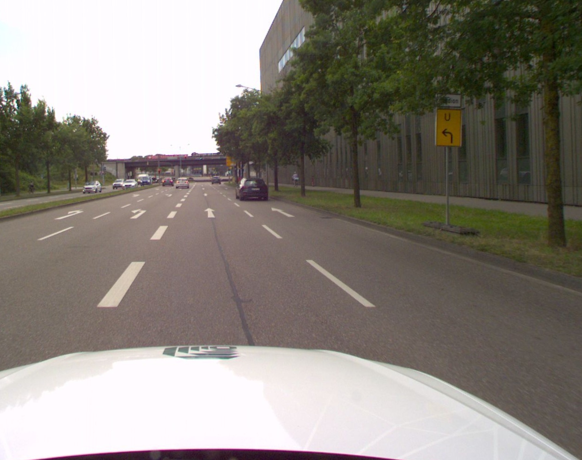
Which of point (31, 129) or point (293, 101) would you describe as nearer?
point (293, 101)

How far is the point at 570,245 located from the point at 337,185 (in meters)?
35.7

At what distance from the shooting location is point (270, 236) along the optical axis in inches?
459

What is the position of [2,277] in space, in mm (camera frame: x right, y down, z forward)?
(-4418, 762, 6303)

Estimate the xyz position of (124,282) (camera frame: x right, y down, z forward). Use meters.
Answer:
(-2.48, 0.78, 6.46)

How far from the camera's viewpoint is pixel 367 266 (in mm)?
8141

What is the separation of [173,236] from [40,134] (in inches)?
1573

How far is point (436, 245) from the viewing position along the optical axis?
34.3ft

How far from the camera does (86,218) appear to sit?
15755mm

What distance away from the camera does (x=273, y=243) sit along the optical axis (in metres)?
10.5

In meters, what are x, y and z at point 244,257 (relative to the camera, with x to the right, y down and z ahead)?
(-0.94, 0.50, 8.72)

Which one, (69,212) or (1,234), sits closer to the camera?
(1,234)

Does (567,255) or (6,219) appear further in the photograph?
(6,219)

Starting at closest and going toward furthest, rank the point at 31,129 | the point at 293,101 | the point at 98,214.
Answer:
the point at 98,214 → the point at 293,101 → the point at 31,129

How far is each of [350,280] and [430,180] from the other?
22.5 meters

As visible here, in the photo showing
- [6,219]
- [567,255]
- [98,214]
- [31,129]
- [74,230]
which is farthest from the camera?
[31,129]

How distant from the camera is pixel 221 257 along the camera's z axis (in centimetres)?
856

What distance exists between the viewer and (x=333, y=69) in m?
18.2

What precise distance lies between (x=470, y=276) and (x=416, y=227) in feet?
16.0

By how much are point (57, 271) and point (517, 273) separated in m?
7.23

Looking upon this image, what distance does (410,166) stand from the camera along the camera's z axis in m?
30.4

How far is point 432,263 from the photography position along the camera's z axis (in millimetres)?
8535

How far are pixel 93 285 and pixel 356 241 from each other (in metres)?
6.50
